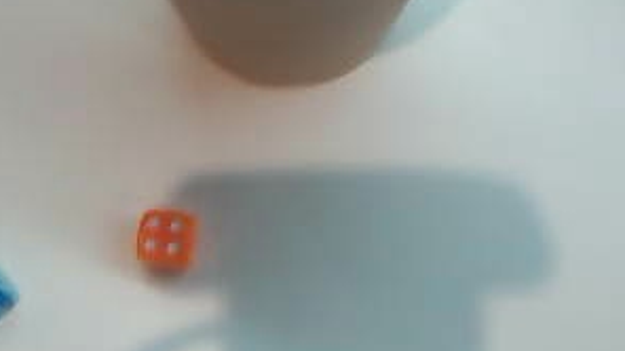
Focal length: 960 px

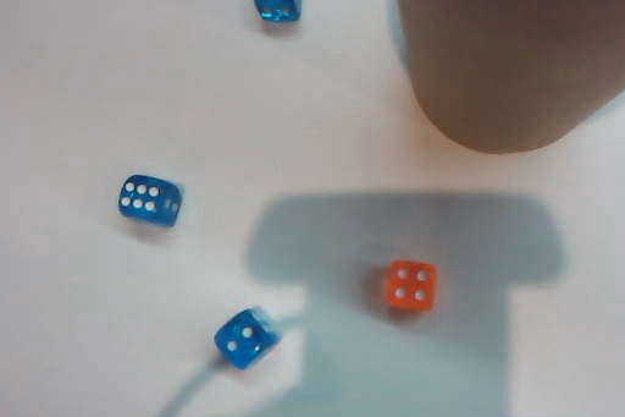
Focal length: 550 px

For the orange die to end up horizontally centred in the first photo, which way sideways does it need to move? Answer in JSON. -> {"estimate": "right"}
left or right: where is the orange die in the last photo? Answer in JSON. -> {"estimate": "right"}
